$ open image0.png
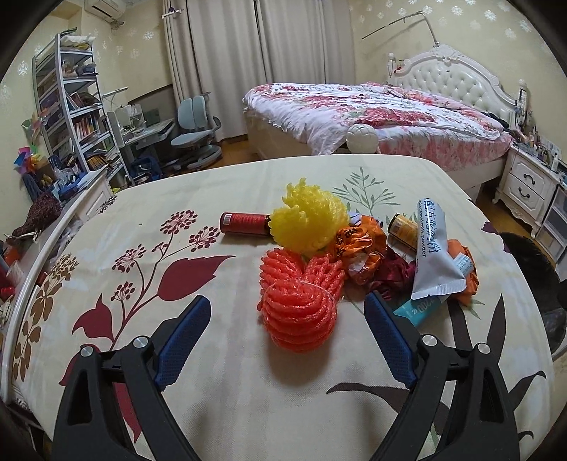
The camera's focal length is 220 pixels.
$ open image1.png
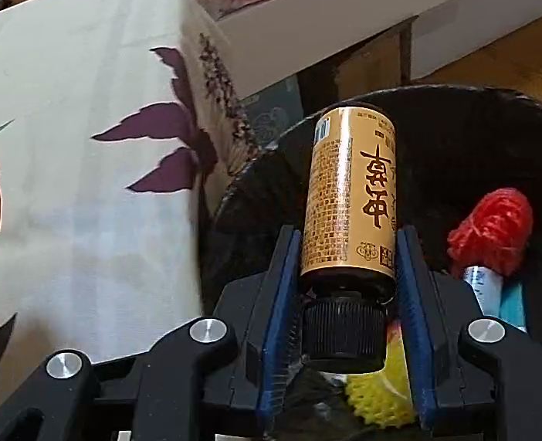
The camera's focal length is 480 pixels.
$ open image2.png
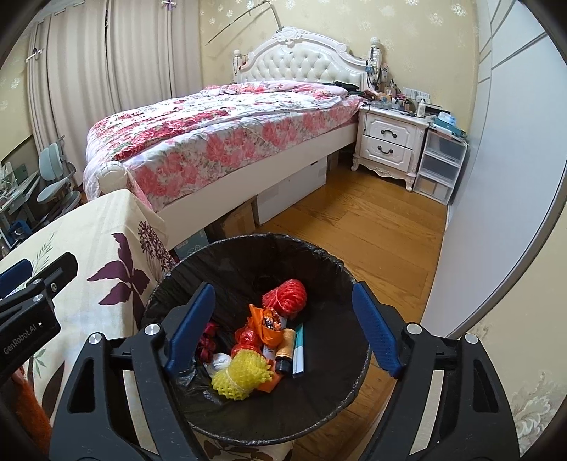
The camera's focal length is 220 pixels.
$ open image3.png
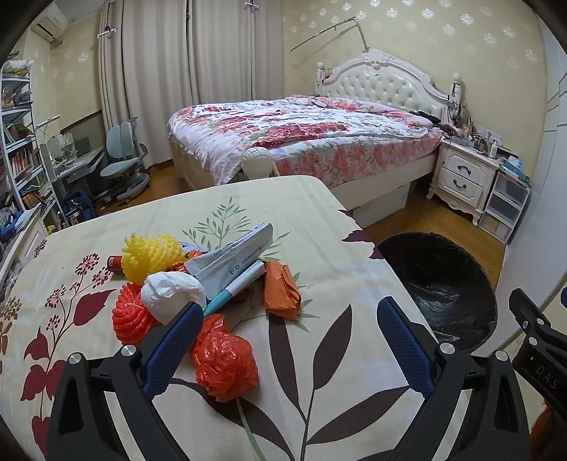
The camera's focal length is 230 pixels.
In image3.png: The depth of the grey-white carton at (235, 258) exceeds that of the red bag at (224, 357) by 7.6cm.
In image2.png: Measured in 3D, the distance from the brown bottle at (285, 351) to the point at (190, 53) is 348.9cm.
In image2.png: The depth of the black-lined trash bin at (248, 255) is 33.0cm.
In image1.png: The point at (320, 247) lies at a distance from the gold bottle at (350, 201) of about 1.3cm.
